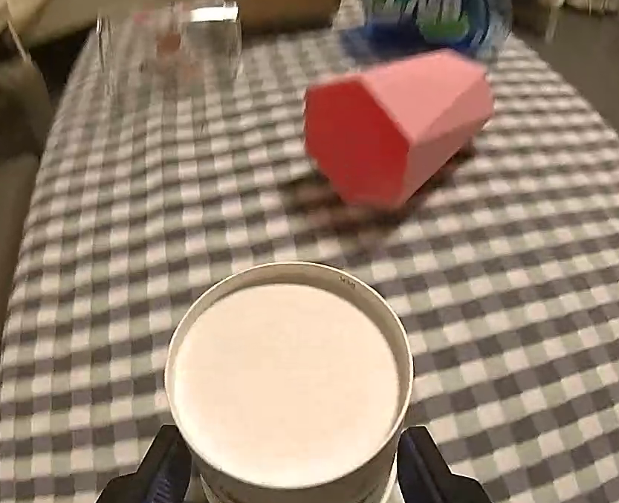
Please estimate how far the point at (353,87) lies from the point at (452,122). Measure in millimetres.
51 mm
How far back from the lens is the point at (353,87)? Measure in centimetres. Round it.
19 cm
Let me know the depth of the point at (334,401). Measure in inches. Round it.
4 in
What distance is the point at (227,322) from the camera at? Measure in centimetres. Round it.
11 cm
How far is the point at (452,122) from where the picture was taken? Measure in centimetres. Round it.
20 cm
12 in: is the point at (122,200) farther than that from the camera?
no
